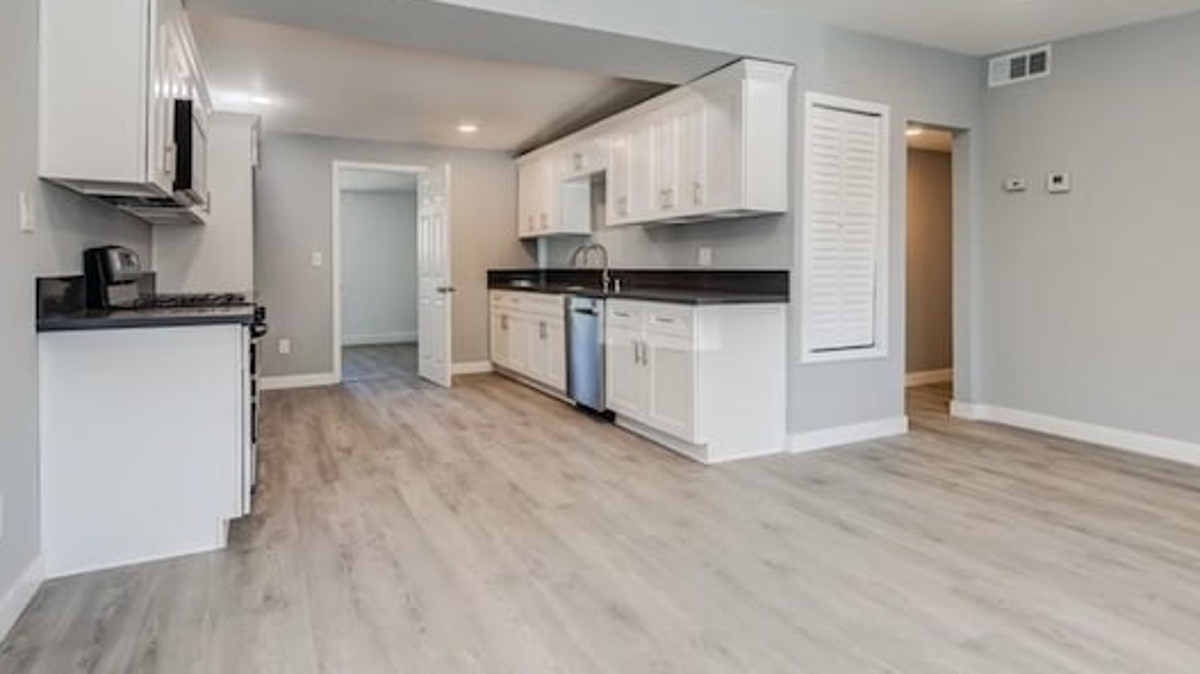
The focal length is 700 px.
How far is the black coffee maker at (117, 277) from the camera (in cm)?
297.7
